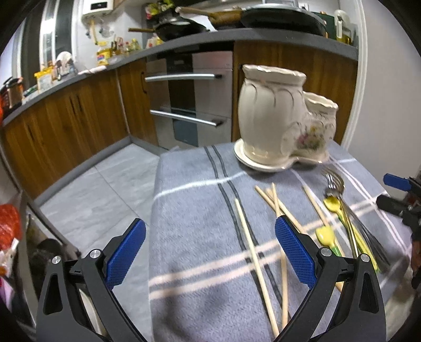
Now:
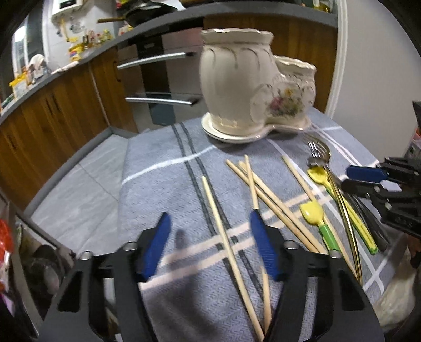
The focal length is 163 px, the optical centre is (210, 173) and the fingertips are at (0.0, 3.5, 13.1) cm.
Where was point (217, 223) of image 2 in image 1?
[246, 240]
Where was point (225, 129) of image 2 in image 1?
[256, 157]
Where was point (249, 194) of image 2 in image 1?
[274, 218]
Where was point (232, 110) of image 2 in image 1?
[265, 142]
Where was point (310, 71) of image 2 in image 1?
[333, 110]
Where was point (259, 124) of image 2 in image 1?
[285, 156]
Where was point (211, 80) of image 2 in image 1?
[251, 114]
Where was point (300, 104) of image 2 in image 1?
[322, 140]
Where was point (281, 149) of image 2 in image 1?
[302, 179]
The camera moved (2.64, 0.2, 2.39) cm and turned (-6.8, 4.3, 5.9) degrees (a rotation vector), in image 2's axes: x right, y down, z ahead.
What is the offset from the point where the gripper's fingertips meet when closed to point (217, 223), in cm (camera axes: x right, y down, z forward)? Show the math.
In image 1: (246, 240)
Lens distortion: too large to triangulate
Depth by eye ~ 14.3 cm
Right of the camera = (x - centre x) * depth / focal length = (217 - 210) * 14.3 / 163 = 0.6 cm
Down from the camera = (y - centre y) * depth / focal length = (223 - 173) * 14.3 / 163 = 4.4 cm
Offset = (right, down, depth) - fingertips = (0.6, 4.4, 14.3) - (0.0, 3.5, 13.1) = (0.6, 0.9, 1.2) cm
Would closing now pinch that exact spot? maybe
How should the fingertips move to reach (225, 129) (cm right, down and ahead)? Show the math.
In image 1: (256, 157)
Lens distortion: too large to triangulate
Depth by eye ~ 20.5 cm
Right of the camera ~ 2.0 cm
Down from the camera ~ -5.8 cm
Offset = (right, down, depth) - fingertips = (2.0, -5.8, 20.5) - (0.0, 3.5, 13.1) = (2.0, -9.3, 7.4) cm
Would closing now pinch that exact spot? no
